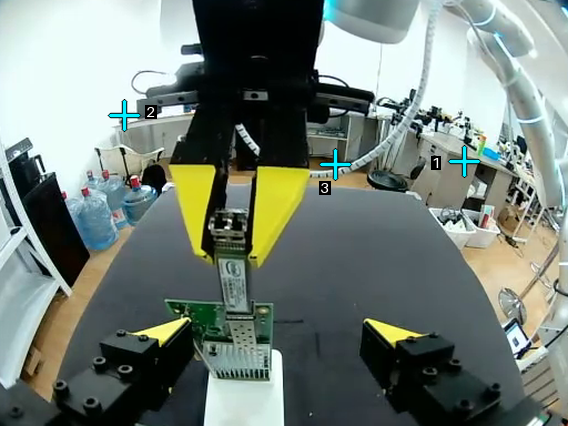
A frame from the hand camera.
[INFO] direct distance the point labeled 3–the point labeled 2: 2.7 m
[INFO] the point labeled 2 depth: 2.1 m
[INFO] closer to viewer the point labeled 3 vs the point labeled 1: the point labeled 1
